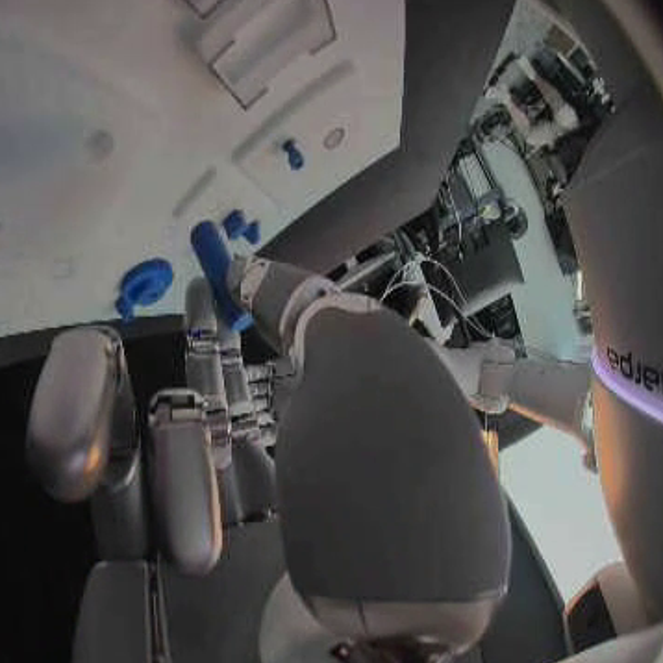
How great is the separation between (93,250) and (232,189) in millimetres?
135

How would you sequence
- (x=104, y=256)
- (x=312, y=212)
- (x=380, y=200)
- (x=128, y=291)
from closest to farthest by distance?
(x=104, y=256) → (x=128, y=291) → (x=312, y=212) → (x=380, y=200)

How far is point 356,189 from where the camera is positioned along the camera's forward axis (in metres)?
0.37

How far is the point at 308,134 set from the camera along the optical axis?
201 mm

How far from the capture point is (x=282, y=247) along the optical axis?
0.41 m

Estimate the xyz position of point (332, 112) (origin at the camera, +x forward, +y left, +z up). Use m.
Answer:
(0.193, -0.007, 0.156)

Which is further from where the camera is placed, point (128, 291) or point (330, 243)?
point (330, 243)

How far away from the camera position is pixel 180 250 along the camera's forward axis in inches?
9.37

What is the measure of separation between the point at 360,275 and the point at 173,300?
5.491 ft

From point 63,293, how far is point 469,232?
1.81 m

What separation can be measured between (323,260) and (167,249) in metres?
0.41

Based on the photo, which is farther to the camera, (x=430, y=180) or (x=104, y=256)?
(x=430, y=180)

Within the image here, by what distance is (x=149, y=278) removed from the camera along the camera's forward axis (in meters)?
0.22

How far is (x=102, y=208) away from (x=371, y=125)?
259mm

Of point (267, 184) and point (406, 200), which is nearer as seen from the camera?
point (267, 184)

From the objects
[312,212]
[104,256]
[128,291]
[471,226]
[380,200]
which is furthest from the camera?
[471,226]

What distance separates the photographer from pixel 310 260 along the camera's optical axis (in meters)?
0.55

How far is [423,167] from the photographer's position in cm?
41.7

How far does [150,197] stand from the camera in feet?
0.51

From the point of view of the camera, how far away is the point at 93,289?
176 mm

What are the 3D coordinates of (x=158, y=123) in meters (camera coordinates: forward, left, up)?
(0.112, 0.100, 0.110)

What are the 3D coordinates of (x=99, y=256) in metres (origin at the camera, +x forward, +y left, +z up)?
(0.154, 0.200, 0.063)

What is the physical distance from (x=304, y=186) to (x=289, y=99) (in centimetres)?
11.9
